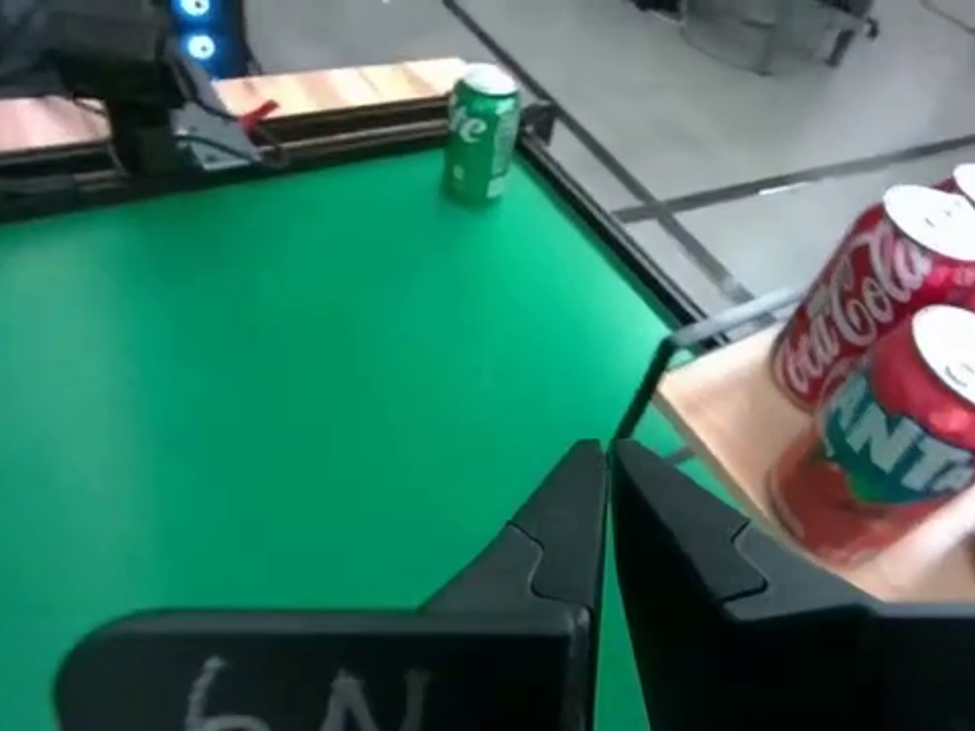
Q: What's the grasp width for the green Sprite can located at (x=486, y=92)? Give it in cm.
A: I'd put it at 6.1 centimeters.
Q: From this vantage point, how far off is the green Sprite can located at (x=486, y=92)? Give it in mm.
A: Roughly 593 millimeters.
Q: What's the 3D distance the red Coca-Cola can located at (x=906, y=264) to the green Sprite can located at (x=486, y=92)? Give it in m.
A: Close to 0.417 meters.
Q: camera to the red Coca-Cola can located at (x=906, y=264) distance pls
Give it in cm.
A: It's about 30.1 centimeters away.
